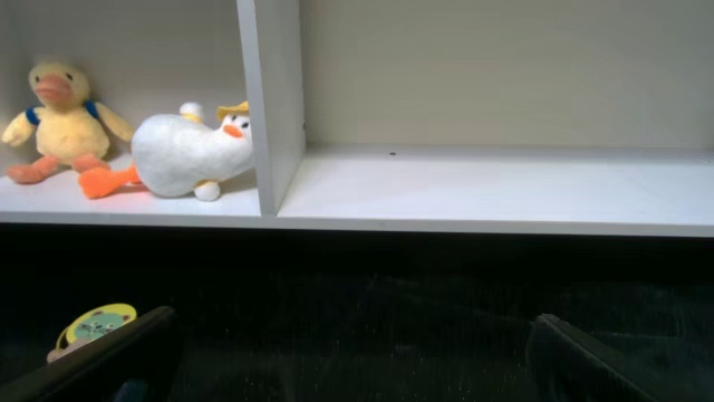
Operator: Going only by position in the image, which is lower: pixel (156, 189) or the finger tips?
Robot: the finger tips
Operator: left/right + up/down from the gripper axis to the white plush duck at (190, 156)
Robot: left by 147 mm; down by 39 mm
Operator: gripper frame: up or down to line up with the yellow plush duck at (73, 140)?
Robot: down
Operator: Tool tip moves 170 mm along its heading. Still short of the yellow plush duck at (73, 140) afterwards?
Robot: yes
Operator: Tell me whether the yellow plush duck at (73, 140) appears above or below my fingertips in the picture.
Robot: above
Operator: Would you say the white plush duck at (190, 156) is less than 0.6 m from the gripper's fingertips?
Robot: yes
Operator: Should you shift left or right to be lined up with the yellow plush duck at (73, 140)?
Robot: left
